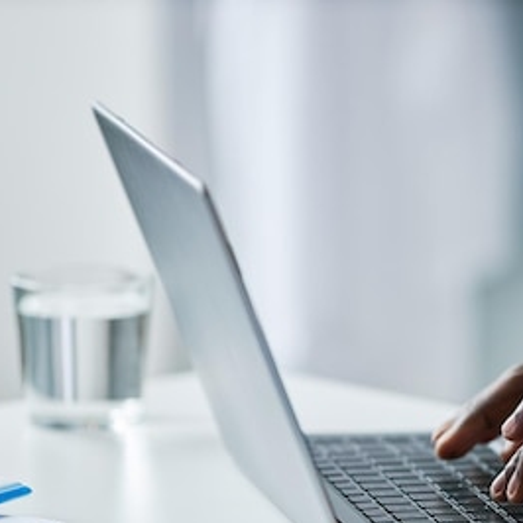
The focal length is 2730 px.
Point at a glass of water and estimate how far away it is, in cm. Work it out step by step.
Location: (83, 345)
Edges: (79, 266), (87, 427)
Span in pixels = sqrt((87 - 79)**2 + (427 - 266)**2) = 161 px
Real span ~ 10.5 cm
Depth = focal length * real span / span in pixels = 2730 * 10.5 / 161 = 178.0 cm
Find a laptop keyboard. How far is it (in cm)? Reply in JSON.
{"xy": [441, 496], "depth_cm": 152.9}
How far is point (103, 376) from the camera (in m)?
1.77
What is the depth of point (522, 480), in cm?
144.8
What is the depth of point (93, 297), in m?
1.77
